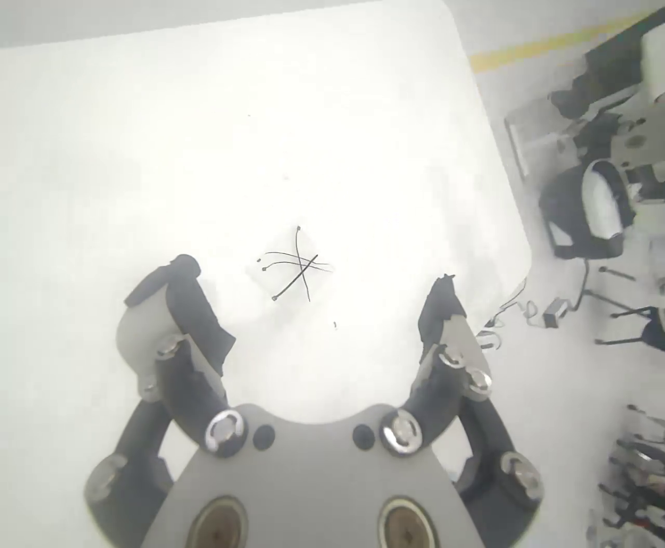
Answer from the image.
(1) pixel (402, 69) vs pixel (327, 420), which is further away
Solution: pixel (402, 69)
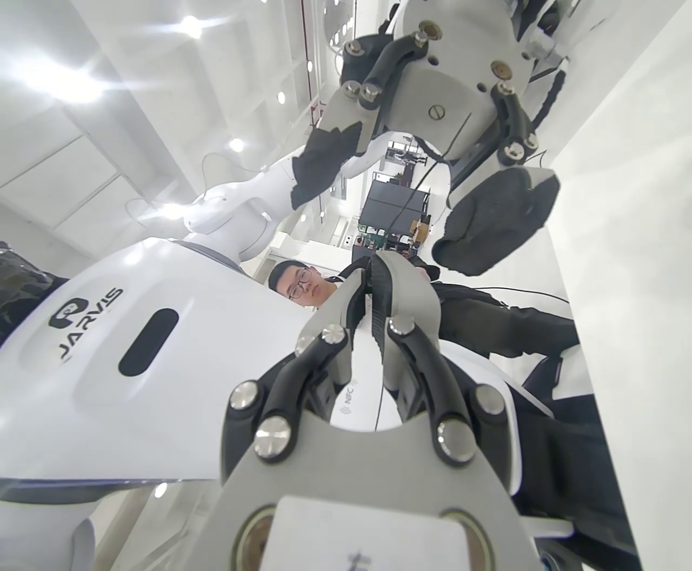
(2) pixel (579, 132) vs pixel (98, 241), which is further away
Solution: pixel (98, 241)
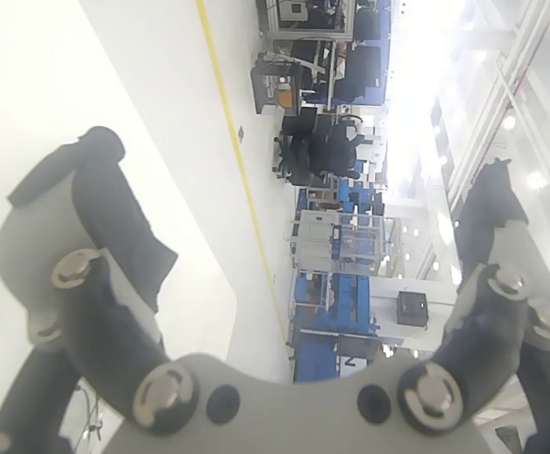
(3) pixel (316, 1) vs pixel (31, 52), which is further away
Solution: pixel (316, 1)
